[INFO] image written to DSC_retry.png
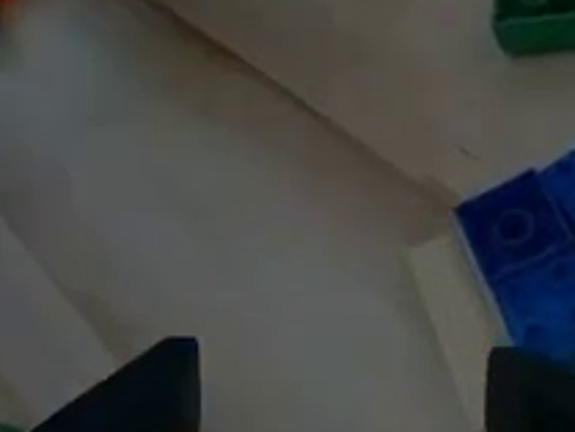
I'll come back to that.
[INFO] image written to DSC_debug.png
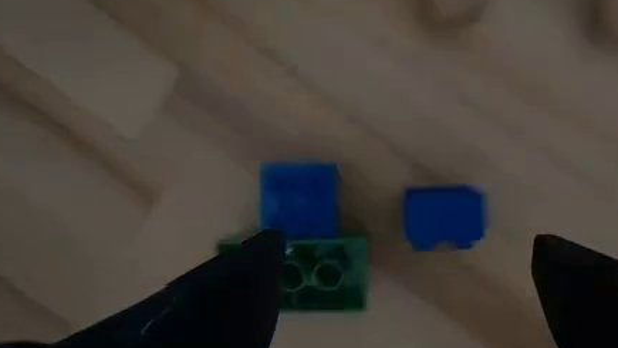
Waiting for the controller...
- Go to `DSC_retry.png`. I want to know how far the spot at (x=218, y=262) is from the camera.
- Roughly 38.5 centimetres.
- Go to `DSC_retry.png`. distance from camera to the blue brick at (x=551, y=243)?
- Roughly 30.1 centimetres.
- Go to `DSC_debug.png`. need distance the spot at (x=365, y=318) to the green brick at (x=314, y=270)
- Roughly 4.3 centimetres.
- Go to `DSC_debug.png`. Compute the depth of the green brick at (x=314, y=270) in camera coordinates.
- Roughly 20.1 centimetres.
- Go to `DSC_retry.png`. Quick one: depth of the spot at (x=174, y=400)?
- Roughly 8.7 centimetres.
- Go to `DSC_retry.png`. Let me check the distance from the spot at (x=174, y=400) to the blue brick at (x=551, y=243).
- Roughly 23.6 centimetres.
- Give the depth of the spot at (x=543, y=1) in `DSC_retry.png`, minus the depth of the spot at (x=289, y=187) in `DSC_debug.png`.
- 13.6 centimetres.
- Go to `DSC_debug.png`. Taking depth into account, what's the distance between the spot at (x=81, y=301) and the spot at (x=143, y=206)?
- Roughly 5.8 centimetres.
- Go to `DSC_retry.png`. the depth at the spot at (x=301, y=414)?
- Roughly 33.8 centimetres.
